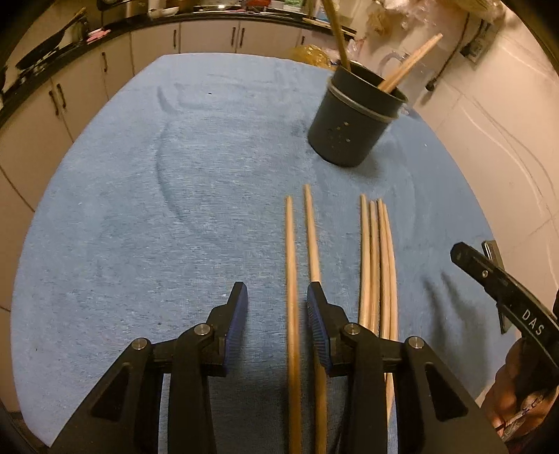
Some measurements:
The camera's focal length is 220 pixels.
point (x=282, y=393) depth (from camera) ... 4 inches.
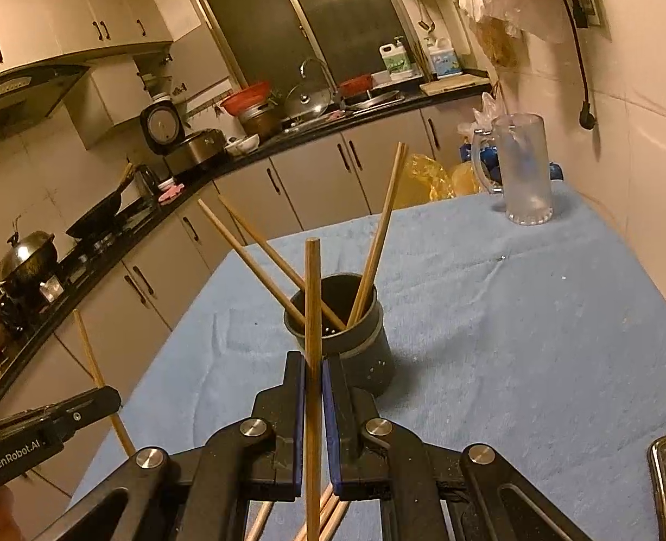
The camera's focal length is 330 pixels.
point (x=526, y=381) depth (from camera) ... 10 inches.
